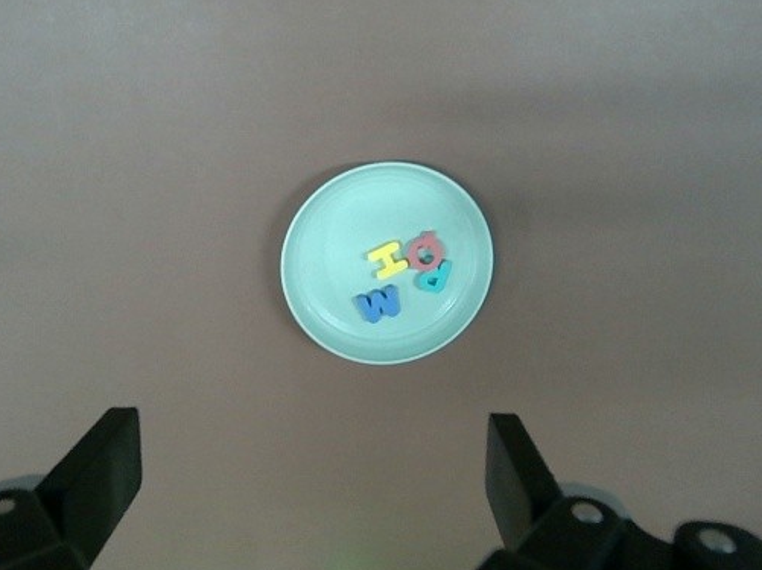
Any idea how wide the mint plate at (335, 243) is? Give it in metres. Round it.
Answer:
0.20
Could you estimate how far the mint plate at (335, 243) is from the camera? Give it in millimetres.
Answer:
565
